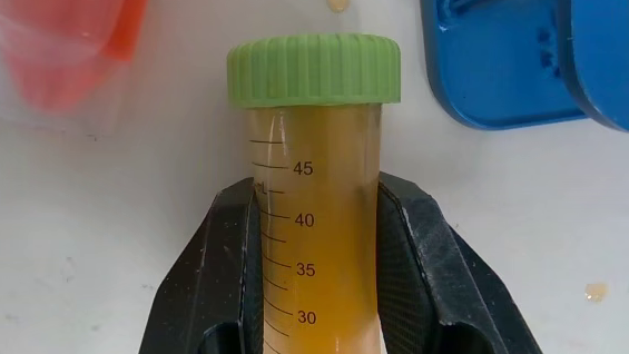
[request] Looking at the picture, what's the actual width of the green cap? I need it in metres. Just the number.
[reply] 0.012
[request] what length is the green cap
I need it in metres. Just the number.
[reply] 0.032
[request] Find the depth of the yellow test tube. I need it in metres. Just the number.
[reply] 0.078
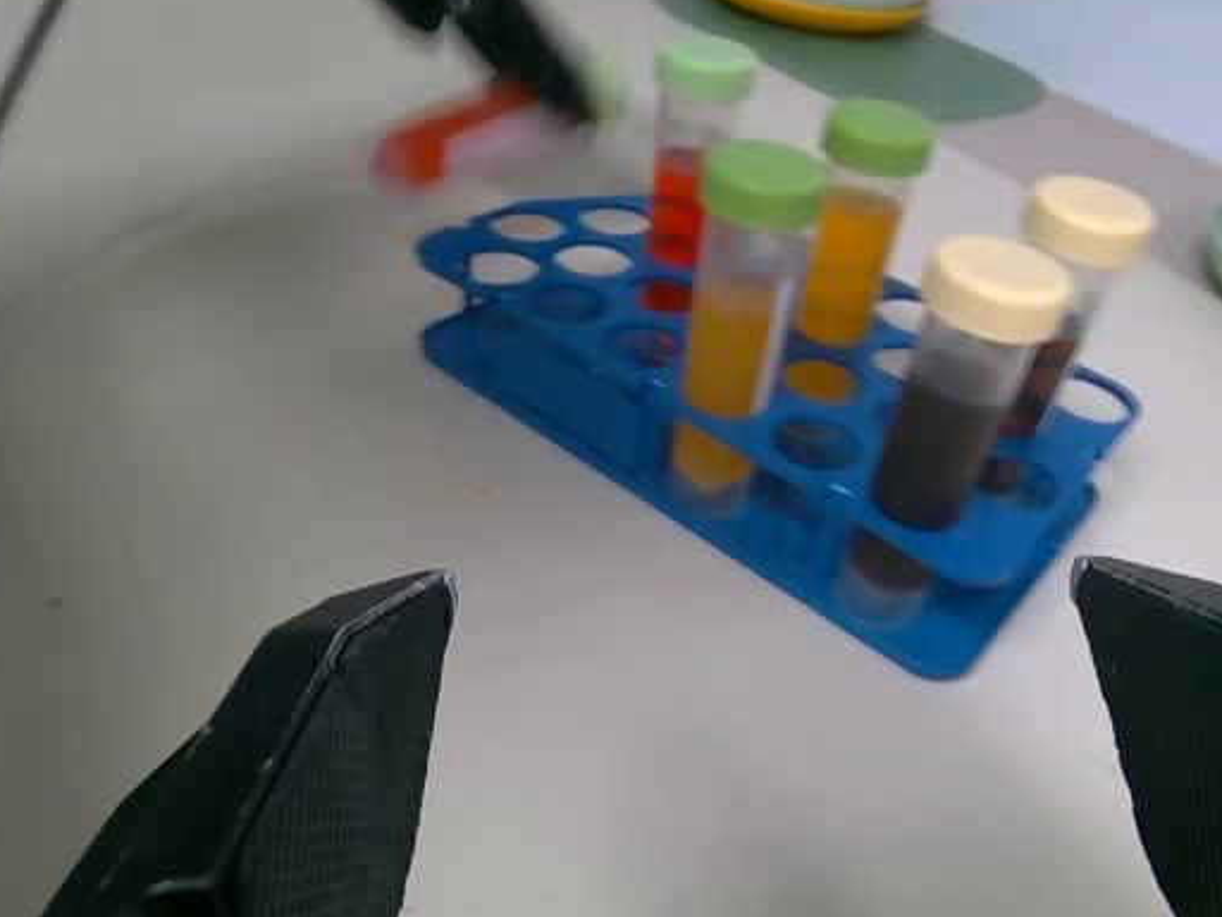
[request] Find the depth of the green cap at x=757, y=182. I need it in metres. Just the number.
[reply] 0.253
